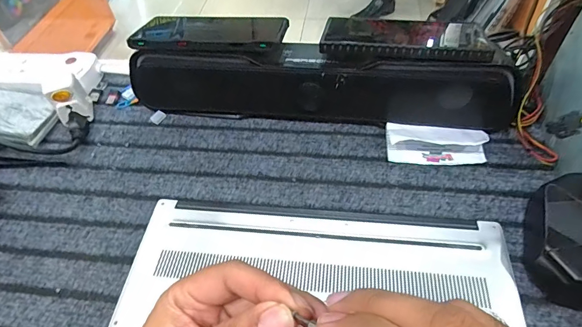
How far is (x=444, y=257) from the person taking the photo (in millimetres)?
316

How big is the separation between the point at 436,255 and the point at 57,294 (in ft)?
1.093

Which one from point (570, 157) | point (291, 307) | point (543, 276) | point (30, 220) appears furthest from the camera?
point (30, 220)

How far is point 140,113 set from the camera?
0.483 meters

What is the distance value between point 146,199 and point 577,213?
394 millimetres

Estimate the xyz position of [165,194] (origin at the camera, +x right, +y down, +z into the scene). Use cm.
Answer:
(-13.3, 3.3, 40.3)

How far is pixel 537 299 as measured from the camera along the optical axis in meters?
0.310

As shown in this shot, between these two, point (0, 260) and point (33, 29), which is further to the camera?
point (33, 29)

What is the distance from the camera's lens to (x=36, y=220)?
39.2 cm

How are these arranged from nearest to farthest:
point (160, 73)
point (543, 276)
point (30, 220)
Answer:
point (543, 276), point (30, 220), point (160, 73)

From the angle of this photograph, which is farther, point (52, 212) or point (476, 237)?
point (52, 212)

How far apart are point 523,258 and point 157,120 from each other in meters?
0.416

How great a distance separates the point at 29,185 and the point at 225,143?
0.722ft

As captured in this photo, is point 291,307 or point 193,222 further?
point 193,222

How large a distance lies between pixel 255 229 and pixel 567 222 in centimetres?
25.9

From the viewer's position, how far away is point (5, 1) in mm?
1466

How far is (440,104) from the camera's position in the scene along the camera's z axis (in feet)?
1.352

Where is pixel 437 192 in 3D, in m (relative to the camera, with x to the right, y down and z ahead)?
(0.147, 0.029, 0.381)

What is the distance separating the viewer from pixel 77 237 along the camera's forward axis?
14.78 inches

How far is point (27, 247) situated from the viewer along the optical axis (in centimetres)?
37.2

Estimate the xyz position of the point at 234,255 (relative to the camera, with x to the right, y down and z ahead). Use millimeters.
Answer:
(-50, 82, 341)

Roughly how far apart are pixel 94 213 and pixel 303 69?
26.3 centimetres

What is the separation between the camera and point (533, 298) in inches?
12.25
